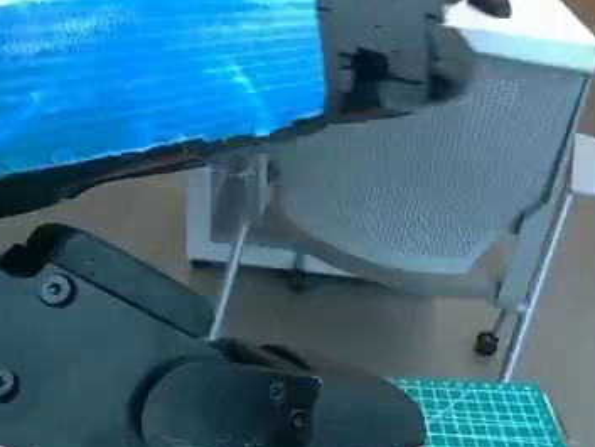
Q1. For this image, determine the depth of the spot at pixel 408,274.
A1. I'd say 105.2 centimetres.

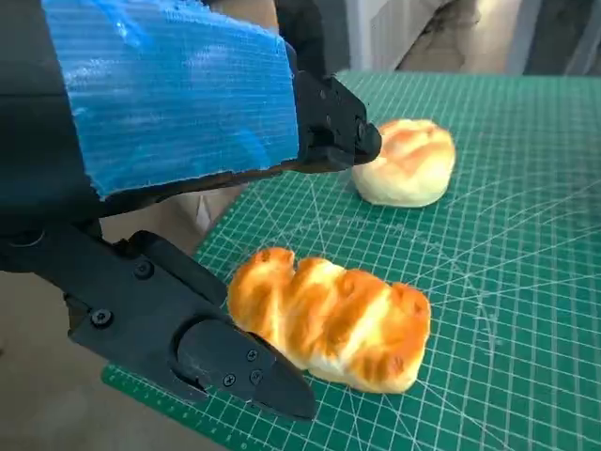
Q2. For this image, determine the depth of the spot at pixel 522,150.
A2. I'd say 30.4 centimetres.

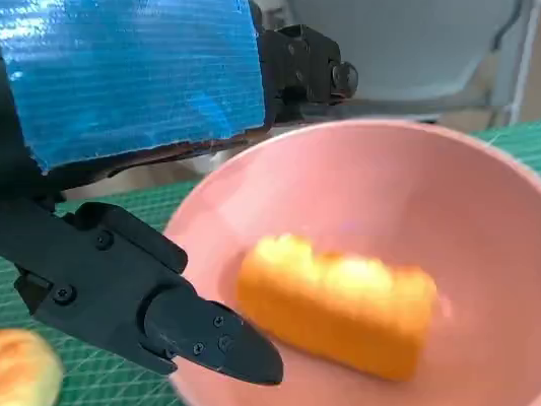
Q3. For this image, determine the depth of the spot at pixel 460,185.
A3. I'd say 23.2 centimetres.

